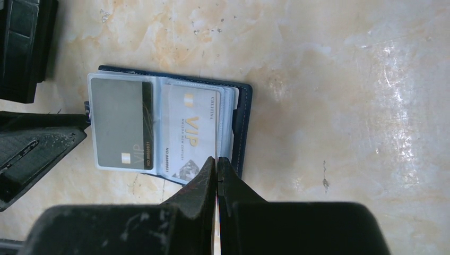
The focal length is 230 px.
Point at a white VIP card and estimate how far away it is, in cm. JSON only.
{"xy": [189, 103], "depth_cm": 18.8}
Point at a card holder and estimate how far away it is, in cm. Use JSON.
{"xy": [241, 113], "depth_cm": 17.8}
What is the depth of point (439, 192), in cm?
14.4
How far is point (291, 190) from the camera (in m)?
0.184
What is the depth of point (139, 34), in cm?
20.6
